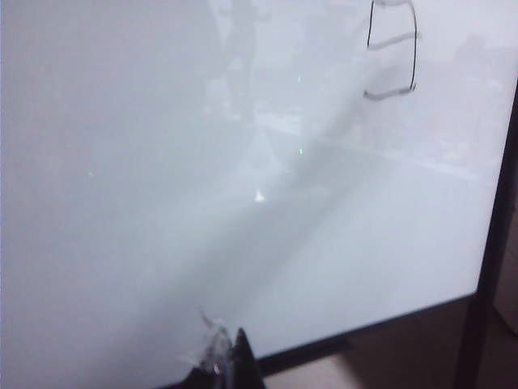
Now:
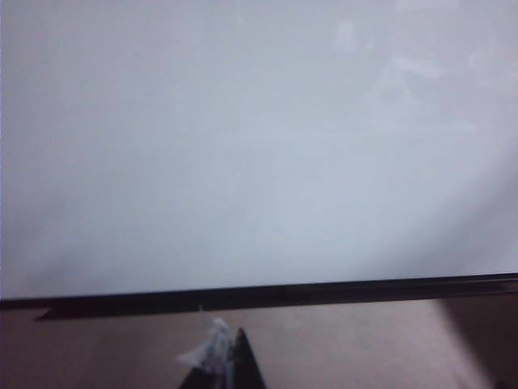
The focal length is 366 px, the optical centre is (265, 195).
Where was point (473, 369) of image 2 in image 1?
out of view
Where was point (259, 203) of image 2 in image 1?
[132, 321]
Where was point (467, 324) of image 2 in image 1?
[349, 353]
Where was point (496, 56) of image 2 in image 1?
[305, 181]
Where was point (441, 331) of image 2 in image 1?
[329, 365]
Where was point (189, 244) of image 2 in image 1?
[66, 371]
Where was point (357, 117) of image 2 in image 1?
[209, 237]
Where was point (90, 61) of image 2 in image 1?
out of view
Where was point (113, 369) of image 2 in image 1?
out of view
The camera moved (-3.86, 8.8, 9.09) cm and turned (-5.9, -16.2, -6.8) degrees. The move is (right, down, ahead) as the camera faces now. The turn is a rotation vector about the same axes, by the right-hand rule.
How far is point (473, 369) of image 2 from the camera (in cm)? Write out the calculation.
Same point in image 1: out of view, so can't triangulate
Depth ≈ 117.0 cm
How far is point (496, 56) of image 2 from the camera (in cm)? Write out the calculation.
Same point in image 1: (305, 181)
Lens distortion: small
With the camera's turn undone = (305, 181) rotated by (5.9, 16.2, 6.8) degrees = (421, 152)
Disparity in y = 152 − 56 = 96 px
Pixels from centre = 152 − 195 = -43 px
Depth = (focal length × move down − pixels from centre × move ahead) ÷ disparity = (366 × 8.8 − (-43) × 9.09) ÷ 96 = (3220.8 − (-390.87)) ÷ 96 = 3611.67 ÷ 96 = 37.6 cm
